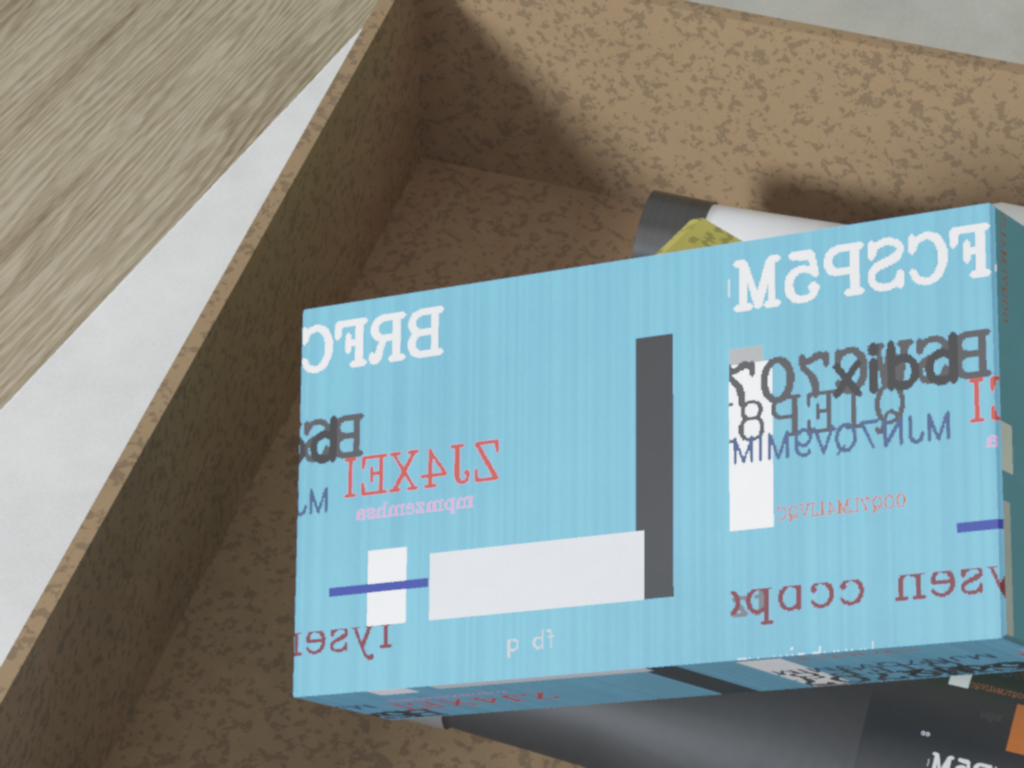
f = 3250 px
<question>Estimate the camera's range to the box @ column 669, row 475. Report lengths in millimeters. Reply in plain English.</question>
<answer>Close to 674 mm.</answer>
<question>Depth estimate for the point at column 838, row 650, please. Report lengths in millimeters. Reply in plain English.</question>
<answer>The point at column 838, row 650 sits about 645 mm away.</answer>
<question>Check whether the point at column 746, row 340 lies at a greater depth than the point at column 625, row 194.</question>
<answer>no</answer>
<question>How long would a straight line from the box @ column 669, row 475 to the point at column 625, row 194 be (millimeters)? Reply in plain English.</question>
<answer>About 284 mm apart.</answer>
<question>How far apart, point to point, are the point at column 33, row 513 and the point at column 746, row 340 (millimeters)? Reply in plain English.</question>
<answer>Roughly 261 mm in a straight line.</answer>
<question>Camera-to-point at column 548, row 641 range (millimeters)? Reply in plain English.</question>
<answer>It's 681 mm away.</answer>
